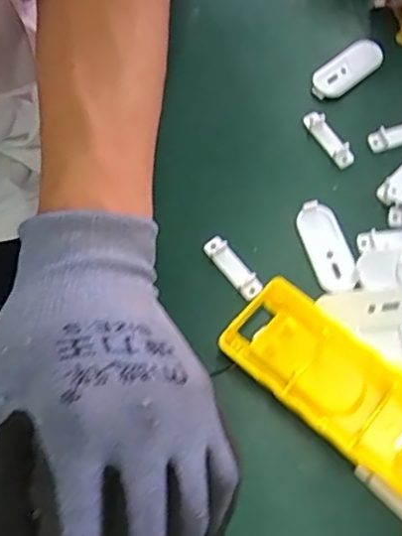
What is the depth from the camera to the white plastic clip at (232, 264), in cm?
28.9
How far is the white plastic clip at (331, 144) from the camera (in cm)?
32.0
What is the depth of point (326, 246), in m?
0.289
